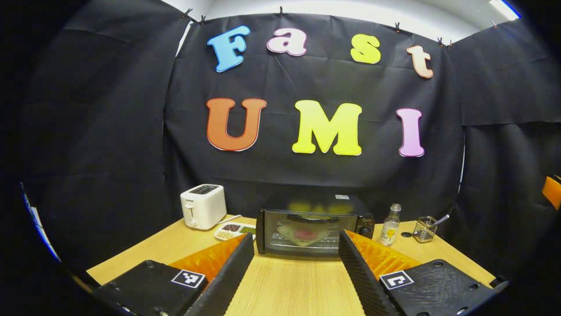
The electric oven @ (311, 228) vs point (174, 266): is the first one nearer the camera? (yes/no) no
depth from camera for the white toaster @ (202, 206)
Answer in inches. 23.8 in
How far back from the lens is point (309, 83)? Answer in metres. 0.853 m
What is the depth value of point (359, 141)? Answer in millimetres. 834 mm
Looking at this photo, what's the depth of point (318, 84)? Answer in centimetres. 85.0 cm
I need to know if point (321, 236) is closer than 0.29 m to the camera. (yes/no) no
